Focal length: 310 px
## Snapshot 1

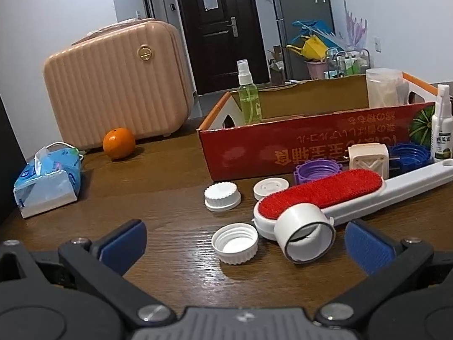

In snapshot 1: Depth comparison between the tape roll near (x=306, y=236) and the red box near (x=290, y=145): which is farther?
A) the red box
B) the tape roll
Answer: A
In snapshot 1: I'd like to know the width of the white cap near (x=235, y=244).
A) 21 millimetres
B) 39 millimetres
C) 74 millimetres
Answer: B
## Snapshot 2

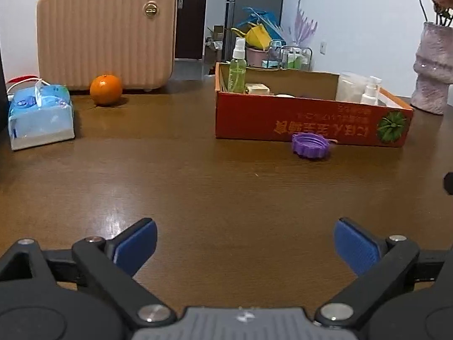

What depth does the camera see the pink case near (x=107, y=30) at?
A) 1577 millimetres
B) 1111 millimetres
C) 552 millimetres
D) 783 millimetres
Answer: C
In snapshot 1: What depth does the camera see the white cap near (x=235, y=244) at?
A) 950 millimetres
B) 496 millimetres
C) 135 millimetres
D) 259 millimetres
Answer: D
